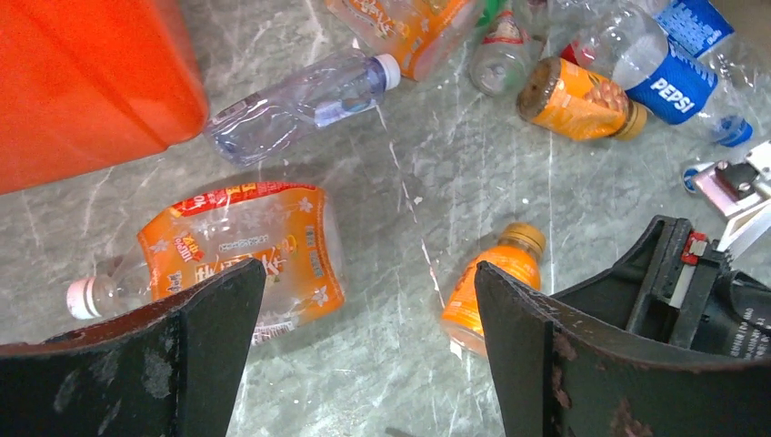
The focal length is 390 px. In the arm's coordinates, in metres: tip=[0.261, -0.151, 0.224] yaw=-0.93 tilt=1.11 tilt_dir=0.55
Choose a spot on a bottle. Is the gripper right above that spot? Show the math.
Bottle: pixel (338, 86)
Going straight down, the gripper lands at: (340, 286)
Gap right in the image ≈ -0.007 m
Gap up in the image ≈ 0.168 m
Image right, in the arm's axes = (cos(yaw), sin(yaw)) = (cos(-0.93), sin(-0.93)) = (0.598, -0.802)
Image up, in the arm's axes = (-sin(yaw), cos(yaw)) = (0.802, 0.598)
Move = gap right * image right + gap up * image up = -0.007 * (0.598, -0.802) + 0.168 * (0.802, 0.598) = (0.131, 0.106) m
Goal = tip + move = (0.261, -0.151) + (0.131, 0.106) = (0.392, -0.045) m
Distance to move = sqrt(0.131^2 + 0.106^2) = 0.169 m
Lined up (within 0.02 m)? 0.169 >= 0.02, so no
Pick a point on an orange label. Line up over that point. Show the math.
Orange label: pixel (585, 111)
Going straight down, the gripper lands at: (340, 286)
Gap right in the image ≈ 0.222 m
Gap up in the image ≈ 0.166 m
Image right, in the arm's axes = (cos(yaw), sin(yaw)) = (cos(-0.93), sin(-0.93)) = (0.598, -0.802)
Image up, in the arm's axes = (-sin(yaw), cos(yaw)) = (0.802, 0.598)
Move = gap right * image right + gap up * image up = 0.222 * (0.598, -0.802) + 0.166 * (0.802, 0.598) = (0.266, -0.079) m
Goal = tip + move = (0.261, -0.151) + (0.266, -0.079) = (0.527, -0.230) m
Distance to move = sqrt(0.266^2 + (-0.079)^2) = 0.277 m
Lined up before moving (within 0.02 m)? 0.277 >= 0.02, so no
